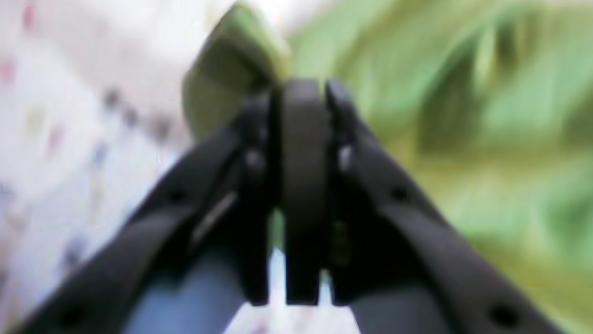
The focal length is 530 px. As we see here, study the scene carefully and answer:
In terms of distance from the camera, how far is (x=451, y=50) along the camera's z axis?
0.193 m

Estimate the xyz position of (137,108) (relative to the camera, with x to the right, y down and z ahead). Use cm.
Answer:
(-6.0, -2.2, 19.7)

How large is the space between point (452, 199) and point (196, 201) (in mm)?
130

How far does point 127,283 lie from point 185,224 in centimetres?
1.5

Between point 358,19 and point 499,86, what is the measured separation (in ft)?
0.191

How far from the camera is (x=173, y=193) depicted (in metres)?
0.090

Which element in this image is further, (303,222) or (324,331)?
(324,331)

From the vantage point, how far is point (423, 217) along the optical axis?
84mm

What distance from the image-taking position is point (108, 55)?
7.59 inches

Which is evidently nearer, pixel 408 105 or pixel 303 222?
pixel 303 222

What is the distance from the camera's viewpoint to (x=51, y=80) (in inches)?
7.50

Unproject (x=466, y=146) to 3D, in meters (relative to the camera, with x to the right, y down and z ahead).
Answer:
(0.064, -0.008, 0.198)

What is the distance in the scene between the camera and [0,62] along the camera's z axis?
0.612 ft

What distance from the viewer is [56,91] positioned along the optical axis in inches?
7.53

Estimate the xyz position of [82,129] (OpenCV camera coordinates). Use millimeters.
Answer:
(-79, -14, 195)

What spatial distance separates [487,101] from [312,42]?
6.9 centimetres

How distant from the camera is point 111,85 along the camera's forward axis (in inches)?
7.65

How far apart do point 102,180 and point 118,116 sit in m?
0.025

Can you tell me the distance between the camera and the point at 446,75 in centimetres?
19.6

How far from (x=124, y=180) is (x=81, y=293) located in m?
0.137
